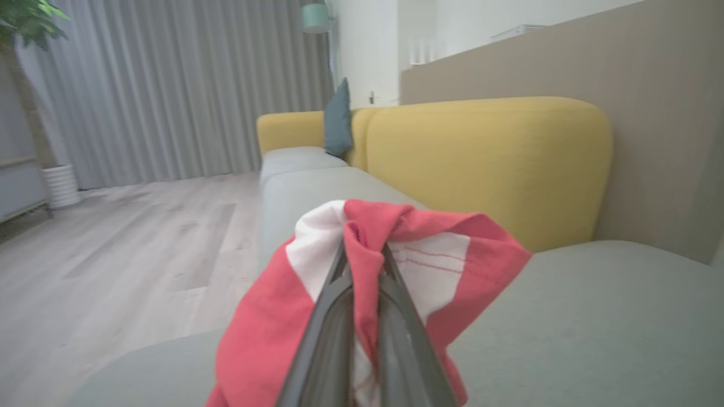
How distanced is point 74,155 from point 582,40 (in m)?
4.34

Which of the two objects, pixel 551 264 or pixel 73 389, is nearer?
pixel 551 264

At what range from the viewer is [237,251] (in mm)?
1449

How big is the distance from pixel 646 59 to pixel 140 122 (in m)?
4.01

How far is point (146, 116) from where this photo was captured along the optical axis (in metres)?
3.00

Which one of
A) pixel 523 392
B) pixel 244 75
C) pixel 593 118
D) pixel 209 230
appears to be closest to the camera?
pixel 523 392

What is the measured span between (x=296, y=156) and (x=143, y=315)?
134.8cm

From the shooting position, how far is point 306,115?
106.39 inches

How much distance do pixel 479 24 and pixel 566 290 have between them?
60.52 inches

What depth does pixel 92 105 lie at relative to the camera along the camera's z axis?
2.81 metres

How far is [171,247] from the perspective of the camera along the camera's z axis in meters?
1.54

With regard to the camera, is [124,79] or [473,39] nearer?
[473,39]

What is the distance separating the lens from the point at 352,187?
1.16m

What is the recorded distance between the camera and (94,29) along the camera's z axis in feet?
8.62

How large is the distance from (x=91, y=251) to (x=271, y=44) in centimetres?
282.2

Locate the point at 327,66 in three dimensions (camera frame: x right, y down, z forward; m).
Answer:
(-0.431, -1.886, 3.465)

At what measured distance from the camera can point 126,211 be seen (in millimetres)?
2175

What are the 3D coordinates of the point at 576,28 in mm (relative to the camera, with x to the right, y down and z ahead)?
(603, -529, 743)

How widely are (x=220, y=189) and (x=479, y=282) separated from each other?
2988mm

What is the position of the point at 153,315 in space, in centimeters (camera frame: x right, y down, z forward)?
(-77.2, 36.8, 100.0)

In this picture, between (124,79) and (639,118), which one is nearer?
(639,118)

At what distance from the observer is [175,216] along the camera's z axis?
201.7 cm

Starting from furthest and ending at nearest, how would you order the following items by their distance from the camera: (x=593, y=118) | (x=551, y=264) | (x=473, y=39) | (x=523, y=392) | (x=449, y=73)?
(x=473, y=39)
(x=449, y=73)
(x=593, y=118)
(x=551, y=264)
(x=523, y=392)
